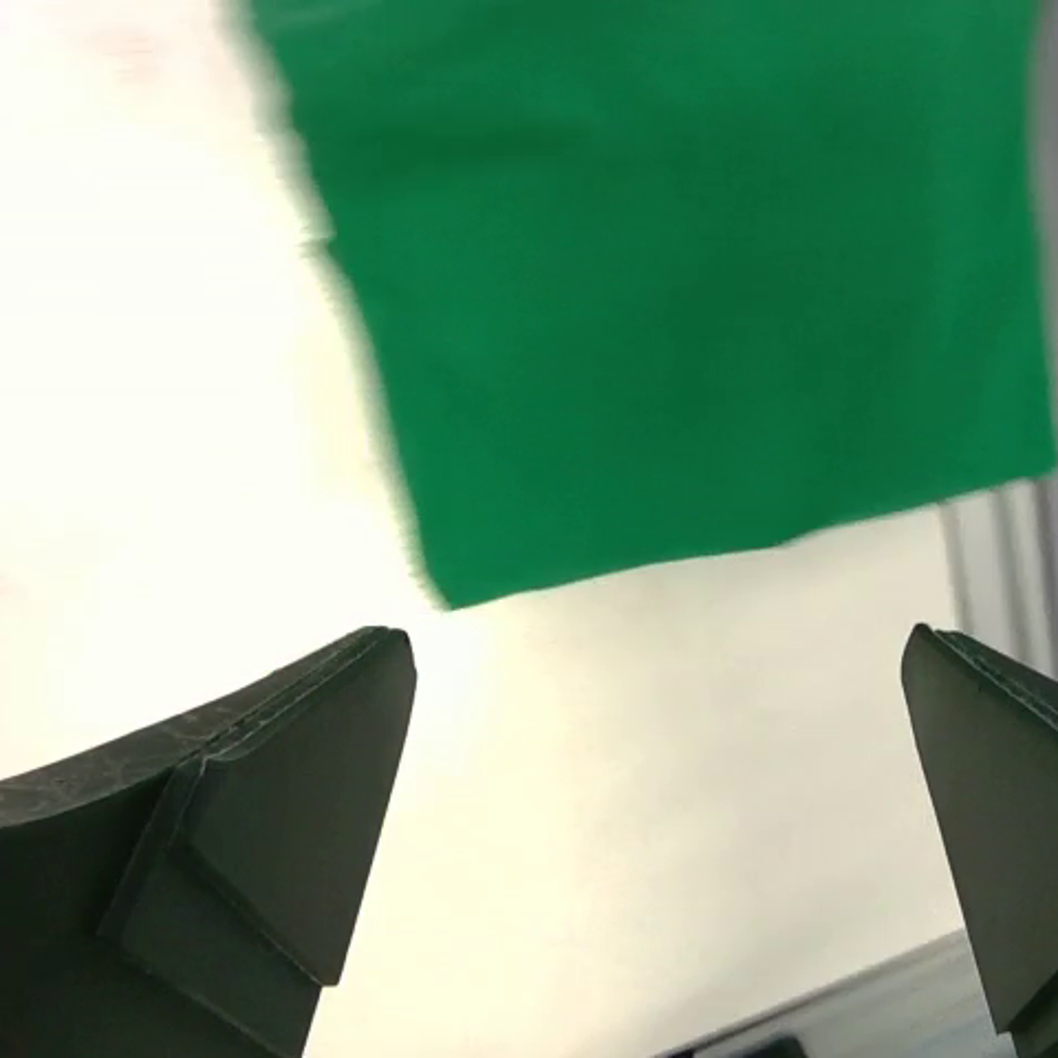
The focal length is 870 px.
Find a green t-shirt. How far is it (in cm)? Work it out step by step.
Pixel: (691, 265)
Opposite edges: (358, 302), (1039, 271)
Apparent size = sqrt((1039 - 358)**2 + (302 - 271)**2) = 682 px
Physical size ~ 22.8 cm
Depth = focal length * physical size / apparent size = 870 * 22.8 / 682 = 29.1 cm
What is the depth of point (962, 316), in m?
0.30
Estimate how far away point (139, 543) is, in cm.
28.9
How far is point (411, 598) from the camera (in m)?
0.32
